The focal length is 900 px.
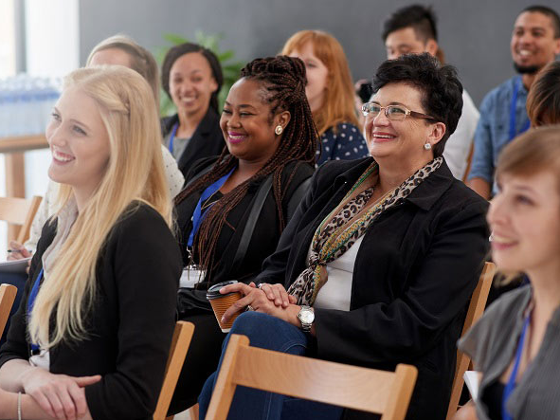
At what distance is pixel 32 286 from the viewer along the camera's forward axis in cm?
214

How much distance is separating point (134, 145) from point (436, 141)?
0.95 m

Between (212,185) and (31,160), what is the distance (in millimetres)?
5034

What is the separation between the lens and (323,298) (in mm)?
2523

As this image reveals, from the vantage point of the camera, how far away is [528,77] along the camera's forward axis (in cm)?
436

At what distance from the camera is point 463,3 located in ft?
20.3

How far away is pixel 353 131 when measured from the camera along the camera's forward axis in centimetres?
398

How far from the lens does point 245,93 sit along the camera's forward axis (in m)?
3.13

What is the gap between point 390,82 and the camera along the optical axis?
2608 millimetres

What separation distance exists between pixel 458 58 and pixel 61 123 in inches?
182

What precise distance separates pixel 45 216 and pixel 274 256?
103 cm

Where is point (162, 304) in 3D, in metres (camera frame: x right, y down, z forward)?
(-0.24, 0.20, 1.89)

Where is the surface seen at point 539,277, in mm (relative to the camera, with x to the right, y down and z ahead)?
(422, 109, 1452)

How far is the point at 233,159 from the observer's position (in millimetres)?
3272

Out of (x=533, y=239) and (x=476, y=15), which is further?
(x=476, y=15)

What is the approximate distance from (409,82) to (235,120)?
76cm

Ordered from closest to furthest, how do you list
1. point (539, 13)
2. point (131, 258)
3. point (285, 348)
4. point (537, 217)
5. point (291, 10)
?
point (537, 217) < point (131, 258) < point (285, 348) < point (539, 13) < point (291, 10)

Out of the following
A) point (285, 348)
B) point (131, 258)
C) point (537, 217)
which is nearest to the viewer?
point (537, 217)

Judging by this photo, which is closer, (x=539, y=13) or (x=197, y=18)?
(x=539, y=13)

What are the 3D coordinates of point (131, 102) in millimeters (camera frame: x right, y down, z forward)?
(-332, -239, 2038)

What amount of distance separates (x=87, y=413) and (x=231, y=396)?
295 millimetres

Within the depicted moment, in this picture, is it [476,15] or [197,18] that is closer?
[476,15]

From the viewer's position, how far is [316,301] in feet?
8.31
